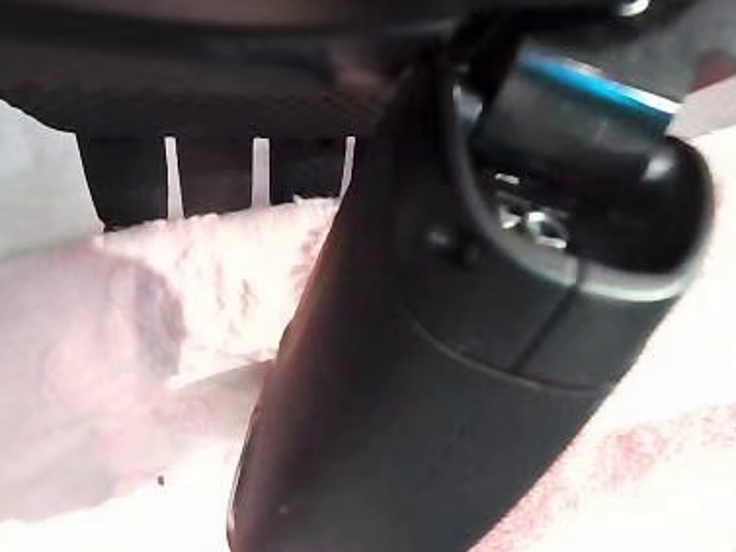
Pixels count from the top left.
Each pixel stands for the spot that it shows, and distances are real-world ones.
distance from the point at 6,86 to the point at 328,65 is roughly 3.5 cm
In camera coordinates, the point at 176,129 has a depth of 7.7 cm.
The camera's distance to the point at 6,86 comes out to 6.0 cm.
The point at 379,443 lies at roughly 6.7 cm from the camera.
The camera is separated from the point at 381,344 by 6.1 cm.
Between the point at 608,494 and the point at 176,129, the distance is 14.9 cm.
